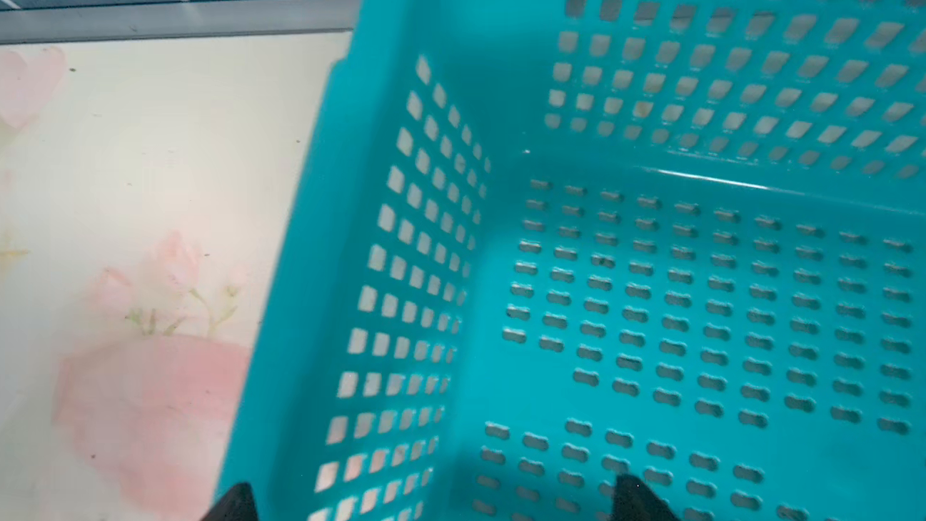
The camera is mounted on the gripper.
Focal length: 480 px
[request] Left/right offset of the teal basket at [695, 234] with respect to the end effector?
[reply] 0.112 m to the right
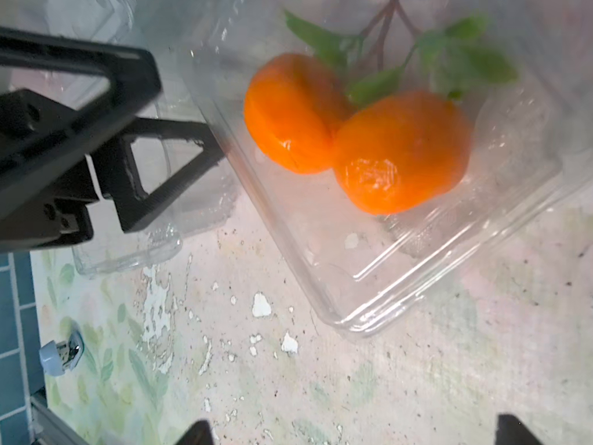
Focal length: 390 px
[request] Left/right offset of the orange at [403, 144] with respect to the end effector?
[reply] 0.022 m to the right
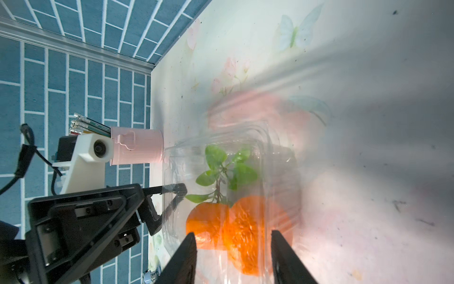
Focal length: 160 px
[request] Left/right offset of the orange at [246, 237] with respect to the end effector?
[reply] 0.012 m to the right
